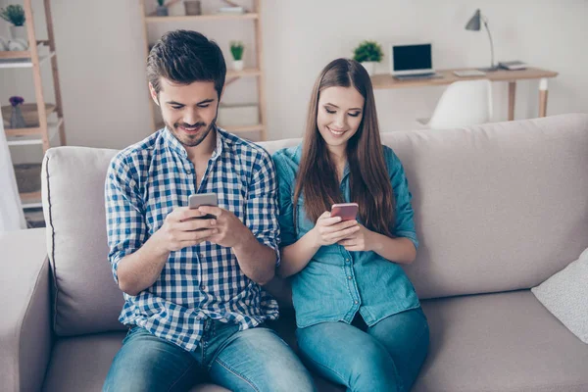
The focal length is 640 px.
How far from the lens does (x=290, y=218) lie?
1.62 m

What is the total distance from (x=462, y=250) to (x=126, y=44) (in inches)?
118

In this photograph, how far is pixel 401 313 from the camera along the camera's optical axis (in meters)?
1.55

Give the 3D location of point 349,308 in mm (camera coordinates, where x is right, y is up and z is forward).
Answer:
(133, -269, 1534)

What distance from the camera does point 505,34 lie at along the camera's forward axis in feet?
14.6

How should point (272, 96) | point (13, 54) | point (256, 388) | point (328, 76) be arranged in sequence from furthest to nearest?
point (272, 96), point (13, 54), point (328, 76), point (256, 388)

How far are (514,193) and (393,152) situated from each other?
365 millimetres

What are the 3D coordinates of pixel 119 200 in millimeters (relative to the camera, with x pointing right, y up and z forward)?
(-393, -10, 1438)

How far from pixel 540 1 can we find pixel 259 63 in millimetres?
2021

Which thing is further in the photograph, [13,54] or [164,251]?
[13,54]

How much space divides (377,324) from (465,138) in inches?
23.9

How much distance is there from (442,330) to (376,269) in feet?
0.79

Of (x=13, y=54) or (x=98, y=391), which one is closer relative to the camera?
(x=98, y=391)

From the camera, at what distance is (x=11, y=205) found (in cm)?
276

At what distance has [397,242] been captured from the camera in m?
1.60

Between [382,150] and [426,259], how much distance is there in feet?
1.09

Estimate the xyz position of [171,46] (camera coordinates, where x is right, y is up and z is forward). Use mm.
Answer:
(-276, 335, 1434)

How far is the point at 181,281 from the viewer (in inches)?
58.0

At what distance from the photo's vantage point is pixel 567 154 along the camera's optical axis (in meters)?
1.80

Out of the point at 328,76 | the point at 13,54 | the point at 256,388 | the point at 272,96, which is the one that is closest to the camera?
the point at 256,388

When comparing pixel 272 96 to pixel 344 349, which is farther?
pixel 272 96

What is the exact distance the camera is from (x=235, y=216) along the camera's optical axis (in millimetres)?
1476

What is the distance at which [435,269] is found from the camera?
1746mm
